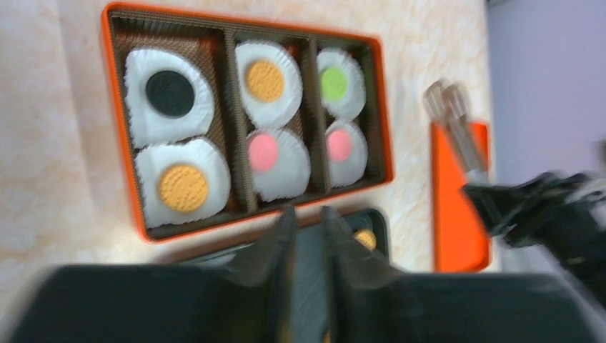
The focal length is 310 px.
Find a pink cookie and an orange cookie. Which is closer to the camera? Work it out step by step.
Pink cookie: at (261, 142), depth ≈ 35.8 cm
Orange cookie: at (181, 185), depth ≈ 31.0 cm
Depths: 31.0 < 35.8
Answer: orange cookie
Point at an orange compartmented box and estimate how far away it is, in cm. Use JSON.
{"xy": [251, 103], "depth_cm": 35.8}
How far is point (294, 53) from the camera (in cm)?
38.4
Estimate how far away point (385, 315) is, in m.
0.05
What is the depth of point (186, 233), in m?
0.28
